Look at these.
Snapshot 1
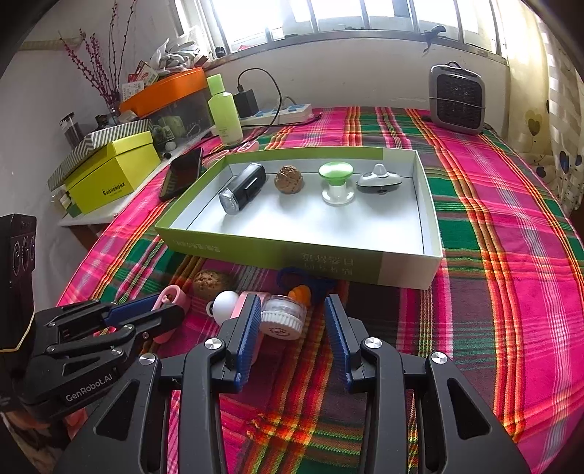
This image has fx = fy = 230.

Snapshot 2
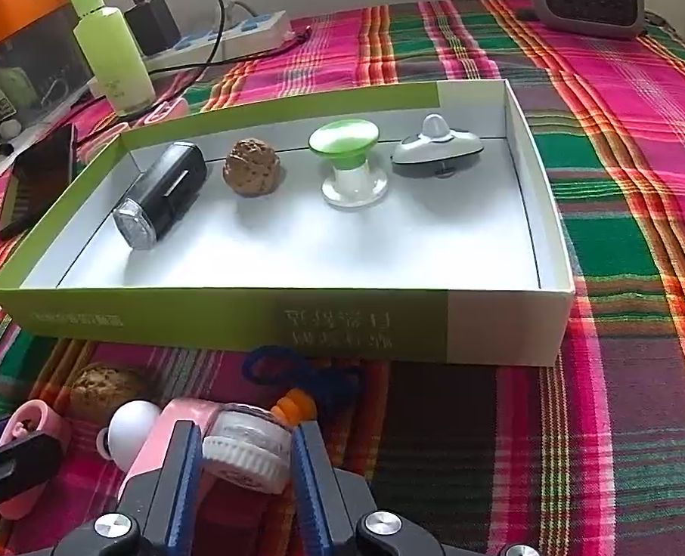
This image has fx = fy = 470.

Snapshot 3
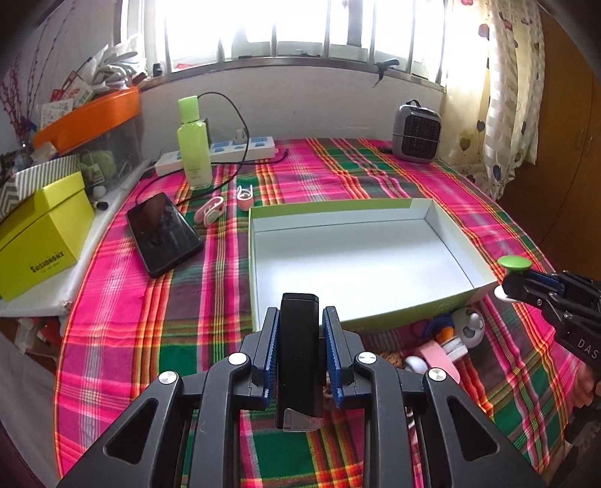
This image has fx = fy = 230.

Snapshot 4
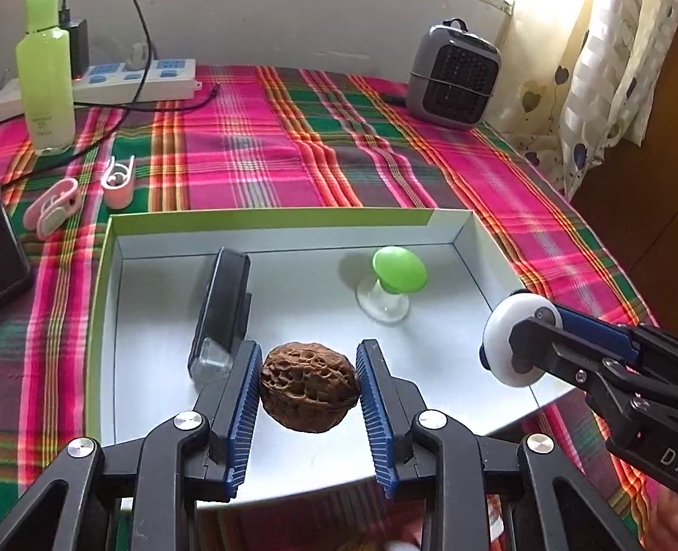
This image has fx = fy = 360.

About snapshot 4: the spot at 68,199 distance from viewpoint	195 mm
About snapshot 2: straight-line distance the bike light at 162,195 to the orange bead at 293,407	146 mm
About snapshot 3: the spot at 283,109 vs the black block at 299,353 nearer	the black block at 299,353
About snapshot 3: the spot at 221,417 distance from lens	50 mm
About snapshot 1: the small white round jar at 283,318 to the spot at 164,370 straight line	69 mm
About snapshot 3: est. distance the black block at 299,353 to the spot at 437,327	140 mm
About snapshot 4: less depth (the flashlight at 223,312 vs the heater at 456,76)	the flashlight
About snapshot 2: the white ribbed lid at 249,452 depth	115 mm
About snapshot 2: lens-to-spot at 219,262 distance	210 mm
